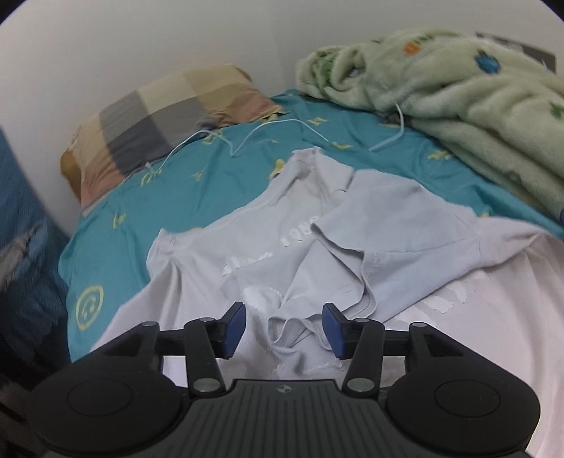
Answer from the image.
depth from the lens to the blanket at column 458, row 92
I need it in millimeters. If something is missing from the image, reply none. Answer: The blanket at column 458, row 92 sits about 313 millimetres away.
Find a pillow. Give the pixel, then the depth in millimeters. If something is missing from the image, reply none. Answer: column 169, row 113, 725 millimetres
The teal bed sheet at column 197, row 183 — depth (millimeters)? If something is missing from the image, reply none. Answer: The camera is 481 millimetres from the teal bed sheet at column 197, row 183.
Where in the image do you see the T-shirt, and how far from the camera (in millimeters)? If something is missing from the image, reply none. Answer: column 394, row 226, 231 millimetres
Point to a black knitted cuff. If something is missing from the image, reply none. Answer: none
